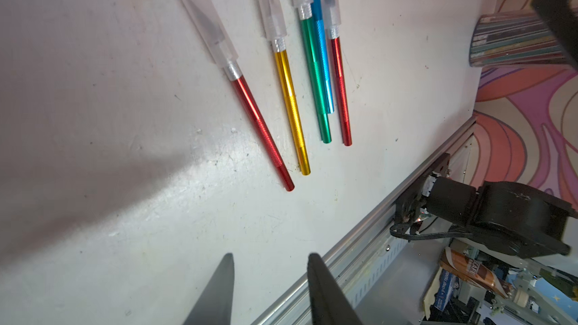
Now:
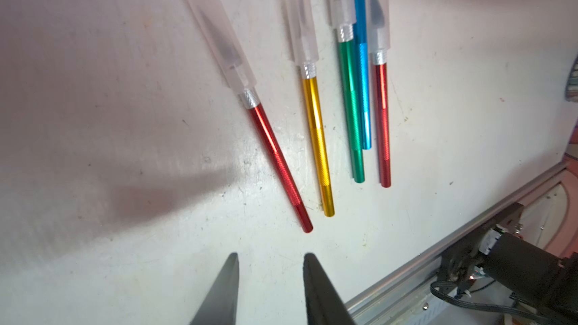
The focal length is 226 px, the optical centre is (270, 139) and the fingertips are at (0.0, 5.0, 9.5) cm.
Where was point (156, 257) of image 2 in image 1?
[161, 228]
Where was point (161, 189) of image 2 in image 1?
[160, 162]
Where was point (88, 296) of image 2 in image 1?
[100, 275]
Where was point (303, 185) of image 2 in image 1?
[283, 150]
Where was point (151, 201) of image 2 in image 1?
[152, 174]
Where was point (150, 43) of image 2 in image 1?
[139, 23]
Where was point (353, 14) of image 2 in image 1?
out of view
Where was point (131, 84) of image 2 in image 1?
[125, 62]
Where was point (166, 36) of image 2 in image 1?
[155, 16]
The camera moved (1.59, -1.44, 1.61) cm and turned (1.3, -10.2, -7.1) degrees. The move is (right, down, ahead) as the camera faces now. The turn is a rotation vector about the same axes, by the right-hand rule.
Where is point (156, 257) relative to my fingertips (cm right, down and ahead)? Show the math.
Same point in image 1: (161, 228)
Lens distortion: small
Corrected for the turn = (161, 228) rotated by (-1.3, 10.2, 7.1) degrees = (197, 217)
Shift in x = 197 − 156 = 41 px
Pixels from centre = 197 − 270 = -73 px
Depth = (focal length × move right − pixels from centre × move ahead) ÷ shift = (226 × 1.59 − (-73) × 1.61) ÷ 41 = (359.34 − (-117.53)) ÷ 41 = 476.87 ÷ 41 = 11.6 cm
Right of the camera ≈ -5.9 cm
Down from the camera ≈ 5.7 cm
From the fingertips = (right, down, depth) − fingertips = (-5.9, 5.7, 11.6) − (0.0, 5.0, 9.5) = (-5.9, 0.7, 2.1) cm
Between the fingers? no
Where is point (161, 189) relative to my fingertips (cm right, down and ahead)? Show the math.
Same point in image 1: (160, 162)
Lens distortion: small
Corrected for the turn = (160, 162) rotated by (-1.3, 10.2, 7.1) degrees = (204, 155)
Shift in x = 204 − 161 = 43 px
Pixels from centre = 204 − 270 = -66 px
Depth = (focal length × move right − pixels from centre × move ahead) ÷ shift = (226 × 1.59 − (-66) × 1.61) ÷ 43 = (359.34 − (-106.26)) ÷ 43 = 465.6 ÷ 43 = 10.8 cm
Right of the camera ≈ -5.2 cm
Down from the camera ≈ 2.2 cm
From the fingertips = (right, down, depth) − fingertips = (-5.2, 2.2, 10.8) − (0.0, 5.0, 9.5) = (-5.2, -2.8, 1.3) cm
Between the fingers? no
